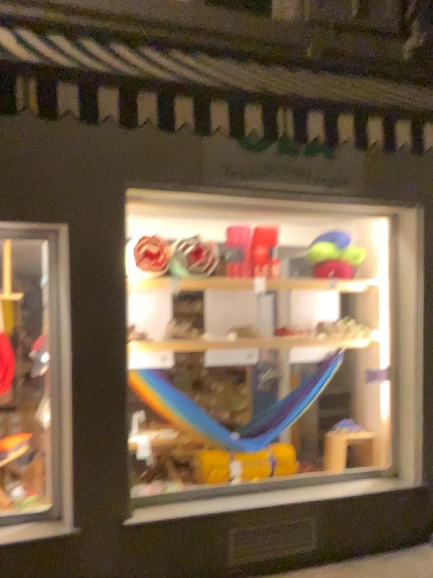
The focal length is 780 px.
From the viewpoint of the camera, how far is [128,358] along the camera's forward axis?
182 inches

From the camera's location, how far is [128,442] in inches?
182

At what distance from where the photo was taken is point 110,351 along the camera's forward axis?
4732 mm

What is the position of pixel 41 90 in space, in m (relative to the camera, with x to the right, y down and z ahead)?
(-0.70, -0.79, 3.15)

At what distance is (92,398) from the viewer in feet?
15.5

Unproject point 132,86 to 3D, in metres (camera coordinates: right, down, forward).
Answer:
(-0.36, -0.87, 3.40)

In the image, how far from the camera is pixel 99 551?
4.51 m

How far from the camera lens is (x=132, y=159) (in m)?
4.71

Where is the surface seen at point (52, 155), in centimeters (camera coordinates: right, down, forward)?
(-94, -76, 450)

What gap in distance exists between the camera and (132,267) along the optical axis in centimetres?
462

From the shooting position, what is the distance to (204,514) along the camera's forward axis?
4.77 meters

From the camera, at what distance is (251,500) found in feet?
16.1
